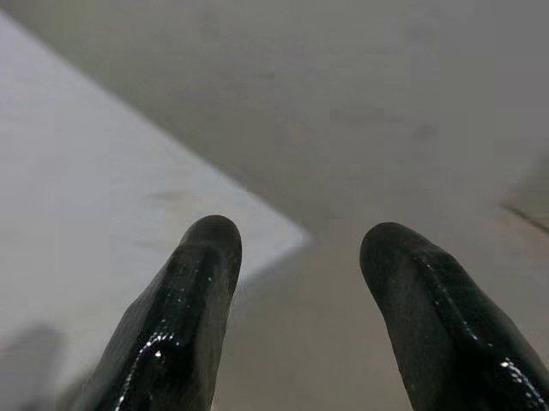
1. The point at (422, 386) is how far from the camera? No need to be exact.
Approx. 7 centimeters
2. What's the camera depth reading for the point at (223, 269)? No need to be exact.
Approx. 8 centimeters
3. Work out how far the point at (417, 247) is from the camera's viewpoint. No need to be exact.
Approx. 8 centimeters
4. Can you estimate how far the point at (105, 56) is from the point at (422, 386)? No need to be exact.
Approx. 106 centimeters
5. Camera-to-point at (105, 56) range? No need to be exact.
Approx. 91 centimeters
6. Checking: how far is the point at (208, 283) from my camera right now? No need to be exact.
Approx. 7 centimeters
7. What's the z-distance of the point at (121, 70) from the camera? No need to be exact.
Approx. 90 centimeters
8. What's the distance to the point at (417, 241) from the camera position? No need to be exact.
Approx. 9 centimeters
